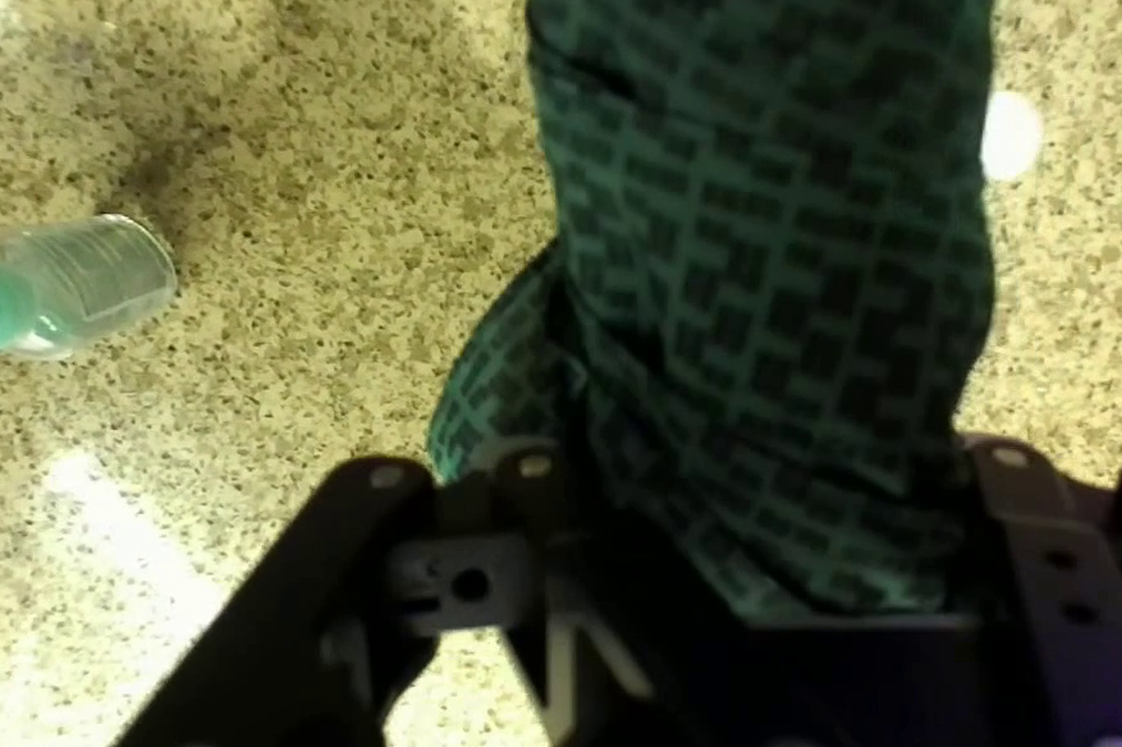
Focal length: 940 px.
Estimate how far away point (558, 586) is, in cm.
10.4
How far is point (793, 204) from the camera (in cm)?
10.0
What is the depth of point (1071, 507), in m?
0.111
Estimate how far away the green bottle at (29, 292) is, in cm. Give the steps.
Actual size ≈ 3.6 cm
Endpoints: (20, 227), (38, 358)
Size in pixels = sqrt((38 - 20)^2 + (358 - 227)^2) = 132 px
Distance from the camera = focal length * actual size / size in pixels = 940 * 3.6 / 132 = 25.6 cm
